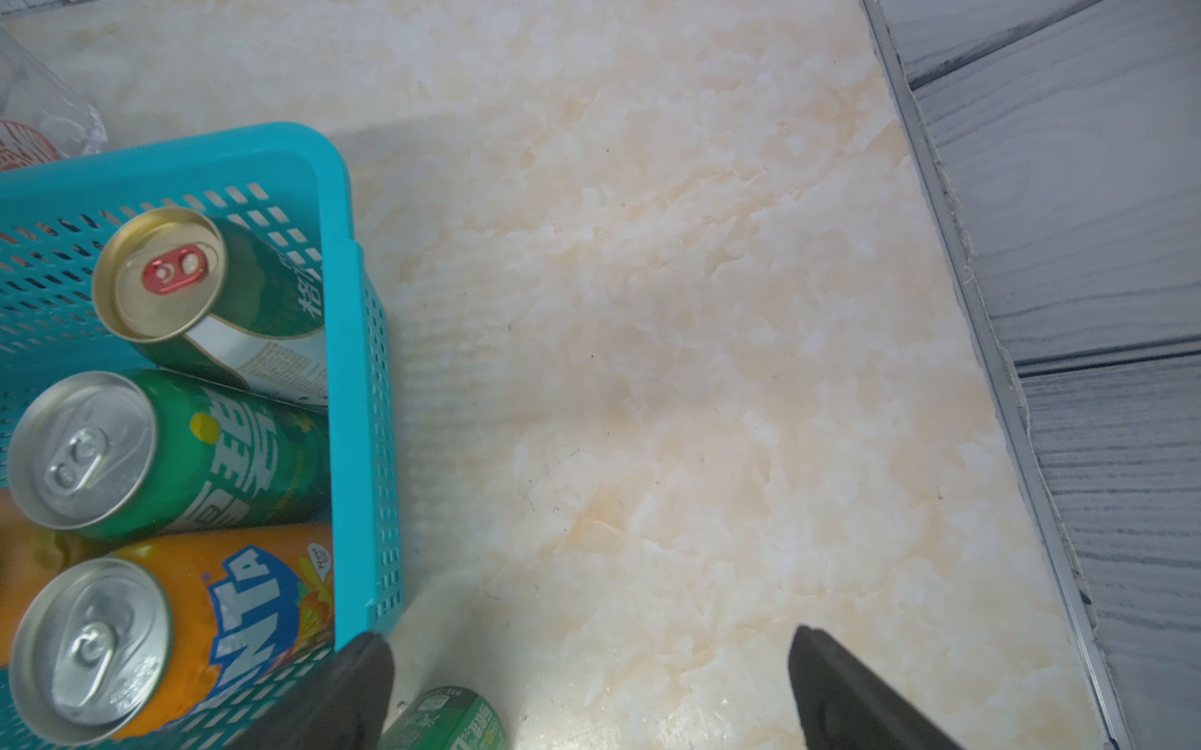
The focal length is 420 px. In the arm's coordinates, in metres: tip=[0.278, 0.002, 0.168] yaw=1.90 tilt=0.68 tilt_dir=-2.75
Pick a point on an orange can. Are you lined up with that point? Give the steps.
Orange can: pixel (164, 623)
Spot straight below the gripper: (606, 549)
Offset right in the picture: about -0.147 m
Offset up in the picture: about -0.011 m
Picture right, in the arm's axes = (cos(yaw), sin(yaw)) = (cos(1.90), sin(1.90)) = (-0.323, 0.946)
Picture up, in the arm's axes = (-sin(yaw), cos(yaw)) = (-0.946, -0.323)
Move = offset right * picture right + offset up * picture up = -0.147 * (-0.323, 0.946) + (-0.011) * (-0.946, -0.323) = (0.058, -0.136) m
Target = tip + move = (0.278, 0.002) + (0.058, -0.136) = (0.336, -0.134) m
Distance to move = sqrt(0.058^2 + (-0.136)^2) = 0.148 m
Lined up (within 0.02 m)? 0.148 >= 0.02, so no
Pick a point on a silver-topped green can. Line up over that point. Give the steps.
Silver-topped green can: pixel (197, 292)
Spot straight below the gripper: (606, 549)
Offset right in the picture: about -0.157 m
Offset up in the picture: about 0.100 m
Picture right, in the arm's axes = (cos(yaw), sin(yaw)) = (cos(1.90), sin(1.90)) = (-0.323, 0.946)
Picture up, in the arm's axes = (-sin(yaw), cos(yaw)) = (-0.946, -0.323)
Move = offset right * picture right + offset up * picture up = -0.157 * (-0.323, 0.946) + 0.100 * (-0.946, -0.323) = (-0.044, -0.181) m
Target = tip + move = (0.278, 0.002) + (-0.044, -0.181) = (0.234, -0.179) m
Distance to move = sqrt((-0.044)^2 + (-0.181)^2) = 0.186 m
Lined up to begin with (within 0.02 m)? 0.186 >= 0.02, so no
